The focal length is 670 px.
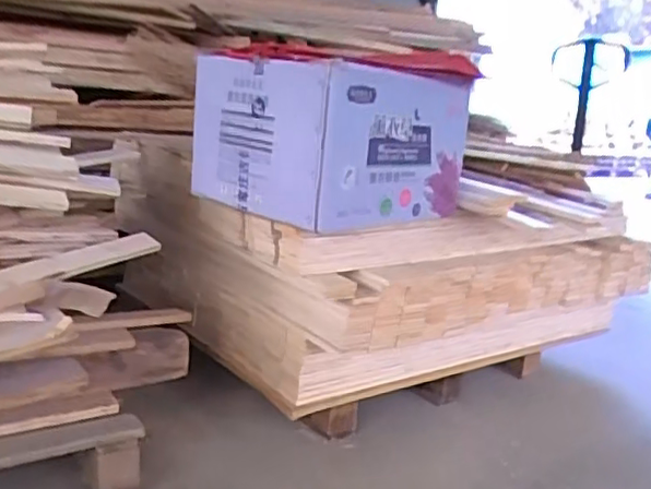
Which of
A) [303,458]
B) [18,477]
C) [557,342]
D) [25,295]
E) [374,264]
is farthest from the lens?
[557,342]

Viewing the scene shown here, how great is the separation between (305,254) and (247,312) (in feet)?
1.092

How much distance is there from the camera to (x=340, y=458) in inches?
62.25

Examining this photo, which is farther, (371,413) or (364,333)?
(371,413)

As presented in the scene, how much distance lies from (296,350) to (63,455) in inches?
18.99

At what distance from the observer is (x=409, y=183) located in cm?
135.3

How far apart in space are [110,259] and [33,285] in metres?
0.142

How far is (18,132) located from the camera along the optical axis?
1.234 m

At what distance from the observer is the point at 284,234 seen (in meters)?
1.271

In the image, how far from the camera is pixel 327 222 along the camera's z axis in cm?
120.0

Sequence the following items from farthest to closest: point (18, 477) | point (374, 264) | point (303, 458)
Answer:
point (303, 458) > point (374, 264) > point (18, 477)

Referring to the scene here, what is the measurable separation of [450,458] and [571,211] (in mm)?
680

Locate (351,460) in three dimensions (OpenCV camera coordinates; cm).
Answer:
(6.0, 50.8, 159.0)

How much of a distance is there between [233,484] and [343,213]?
0.618 meters

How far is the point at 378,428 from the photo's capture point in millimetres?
1689

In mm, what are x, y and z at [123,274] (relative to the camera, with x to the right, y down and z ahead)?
(-596, 89, 1997)

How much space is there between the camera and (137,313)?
1403 millimetres

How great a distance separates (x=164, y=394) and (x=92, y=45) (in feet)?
5.598

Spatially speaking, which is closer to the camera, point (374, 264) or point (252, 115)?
point (252, 115)

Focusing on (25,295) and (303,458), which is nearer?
(25,295)

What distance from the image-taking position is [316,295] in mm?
1277

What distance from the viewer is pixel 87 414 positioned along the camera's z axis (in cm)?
131.9

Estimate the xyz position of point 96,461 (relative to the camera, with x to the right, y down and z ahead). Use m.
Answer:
(-0.431, 0.408, 1.271)
